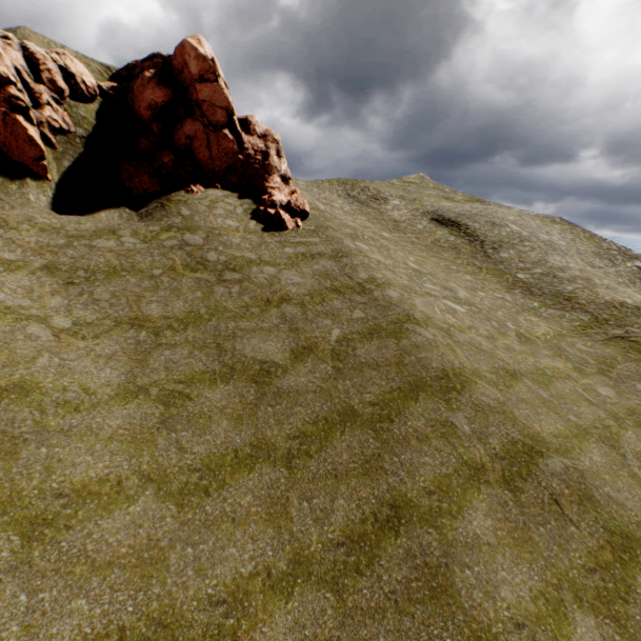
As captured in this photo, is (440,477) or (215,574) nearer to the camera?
(215,574)

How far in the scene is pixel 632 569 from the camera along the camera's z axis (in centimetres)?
908

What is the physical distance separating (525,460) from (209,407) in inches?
411

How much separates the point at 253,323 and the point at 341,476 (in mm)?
6989

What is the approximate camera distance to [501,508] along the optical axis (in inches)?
384

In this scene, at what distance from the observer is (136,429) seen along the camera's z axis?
9834 mm

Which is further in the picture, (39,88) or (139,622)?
(39,88)

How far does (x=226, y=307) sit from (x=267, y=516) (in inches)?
333

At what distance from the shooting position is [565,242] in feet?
134

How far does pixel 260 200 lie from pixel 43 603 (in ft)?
68.8

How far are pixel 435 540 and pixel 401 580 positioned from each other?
4.31 feet

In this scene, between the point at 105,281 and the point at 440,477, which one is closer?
the point at 440,477

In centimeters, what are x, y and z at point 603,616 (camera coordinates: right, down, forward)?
(683, 713, 815)

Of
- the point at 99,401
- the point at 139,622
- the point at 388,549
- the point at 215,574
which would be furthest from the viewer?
the point at 99,401

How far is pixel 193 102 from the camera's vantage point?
2067cm

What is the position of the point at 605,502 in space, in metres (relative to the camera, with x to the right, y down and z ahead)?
(8.85, 5.65, 10.50)

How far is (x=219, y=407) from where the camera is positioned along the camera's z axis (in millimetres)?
11001

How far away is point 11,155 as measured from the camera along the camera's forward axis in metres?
16.3

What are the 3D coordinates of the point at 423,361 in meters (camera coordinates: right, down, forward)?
(4.11, 1.63, 13.45)

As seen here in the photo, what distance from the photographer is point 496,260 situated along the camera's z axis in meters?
30.9

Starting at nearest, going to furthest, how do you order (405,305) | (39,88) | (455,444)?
(455,444), (405,305), (39,88)

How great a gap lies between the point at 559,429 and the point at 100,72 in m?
32.2

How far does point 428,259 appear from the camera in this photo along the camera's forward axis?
96.3 feet
